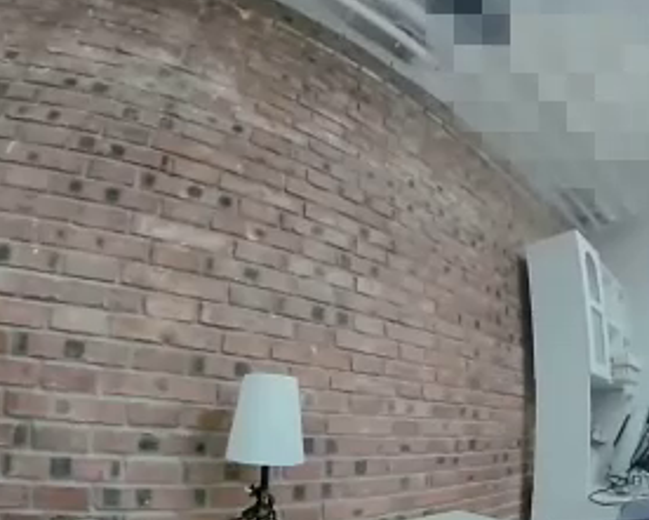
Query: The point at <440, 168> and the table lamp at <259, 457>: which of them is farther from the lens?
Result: The point at <440, 168>
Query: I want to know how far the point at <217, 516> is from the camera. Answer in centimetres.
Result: 62.4 centimetres
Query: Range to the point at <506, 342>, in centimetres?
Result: 146.0 centimetres
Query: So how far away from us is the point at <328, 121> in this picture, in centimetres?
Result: 127.0 centimetres
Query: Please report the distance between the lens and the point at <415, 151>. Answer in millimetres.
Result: 1499 millimetres
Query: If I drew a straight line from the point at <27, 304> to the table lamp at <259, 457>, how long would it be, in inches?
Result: 22.5 inches
